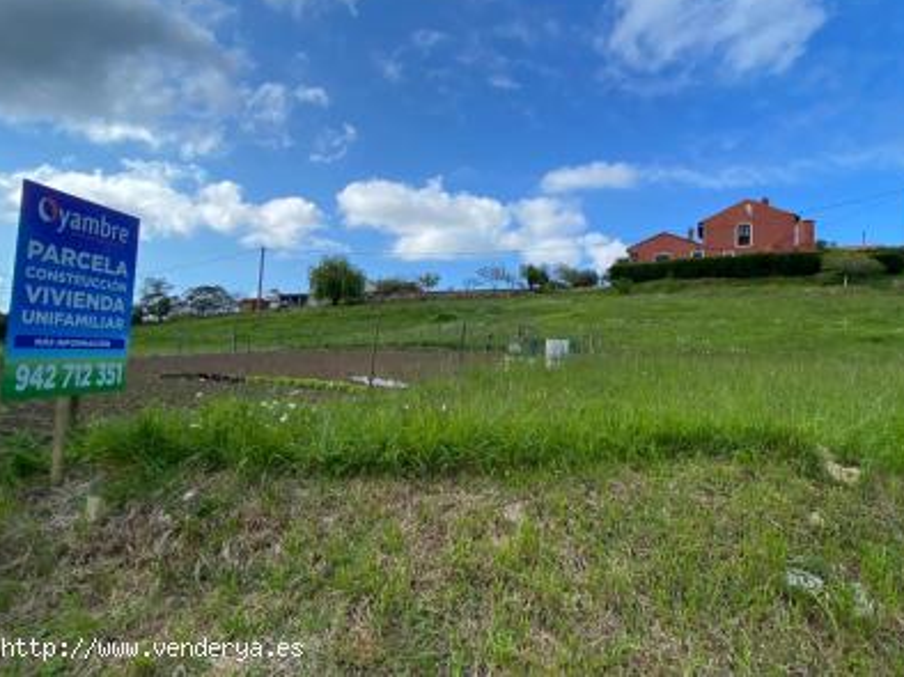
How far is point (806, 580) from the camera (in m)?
2.582
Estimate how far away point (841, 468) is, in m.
3.395
